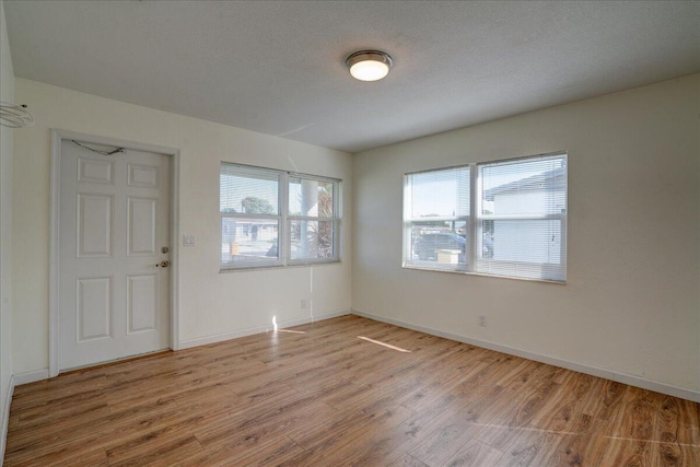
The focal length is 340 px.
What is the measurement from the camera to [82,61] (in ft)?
8.55

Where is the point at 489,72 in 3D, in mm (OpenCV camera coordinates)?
(1106, -1276, 2707)

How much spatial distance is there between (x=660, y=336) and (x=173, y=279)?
461 cm

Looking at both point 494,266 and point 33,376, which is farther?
point 494,266

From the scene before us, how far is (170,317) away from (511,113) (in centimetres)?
431

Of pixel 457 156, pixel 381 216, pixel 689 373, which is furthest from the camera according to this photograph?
pixel 381 216

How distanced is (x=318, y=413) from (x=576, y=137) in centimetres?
337

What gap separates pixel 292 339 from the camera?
4.16 metres

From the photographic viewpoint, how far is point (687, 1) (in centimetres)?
188

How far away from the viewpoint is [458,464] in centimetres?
195

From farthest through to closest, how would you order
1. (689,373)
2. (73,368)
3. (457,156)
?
(457,156), (73,368), (689,373)

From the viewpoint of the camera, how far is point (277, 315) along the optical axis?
15.1 feet

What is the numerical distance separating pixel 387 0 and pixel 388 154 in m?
3.12

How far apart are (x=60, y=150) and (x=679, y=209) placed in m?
5.35

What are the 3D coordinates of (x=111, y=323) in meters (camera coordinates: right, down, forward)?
(-2.39, 0.90, 3.42)

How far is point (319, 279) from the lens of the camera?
5098mm

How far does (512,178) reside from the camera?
12.3ft

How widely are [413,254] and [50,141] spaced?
4087 millimetres

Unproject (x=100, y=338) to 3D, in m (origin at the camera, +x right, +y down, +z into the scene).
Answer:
(-2.46, 1.03, 3.36)

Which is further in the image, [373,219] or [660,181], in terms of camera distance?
[373,219]

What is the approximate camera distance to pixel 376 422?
236cm

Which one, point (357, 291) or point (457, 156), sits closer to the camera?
point (457, 156)

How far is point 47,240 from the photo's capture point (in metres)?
3.00
